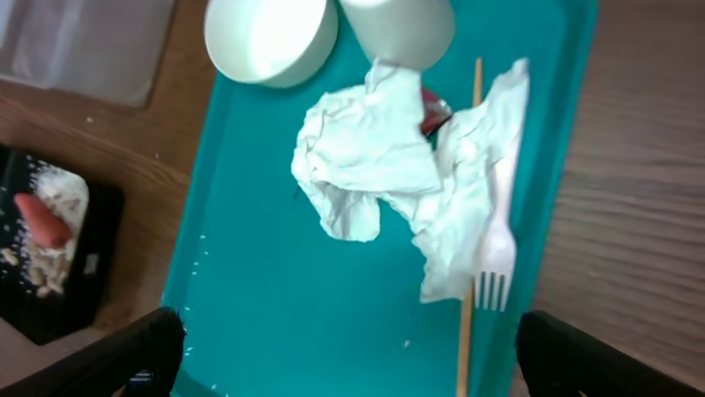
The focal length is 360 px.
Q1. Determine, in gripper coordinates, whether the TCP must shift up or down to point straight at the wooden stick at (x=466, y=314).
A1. It's down in the gripper's frame.

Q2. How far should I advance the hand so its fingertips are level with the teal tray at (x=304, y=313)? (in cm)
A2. 15.8 centimetres or so.

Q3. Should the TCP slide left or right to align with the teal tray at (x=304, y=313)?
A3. My answer: left.

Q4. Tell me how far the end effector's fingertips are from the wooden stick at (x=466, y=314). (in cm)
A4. About 17.9 centimetres straight-line.

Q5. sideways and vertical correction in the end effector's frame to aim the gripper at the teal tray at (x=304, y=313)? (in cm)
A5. It's 3.8 centimetres left and 14.1 centimetres down.

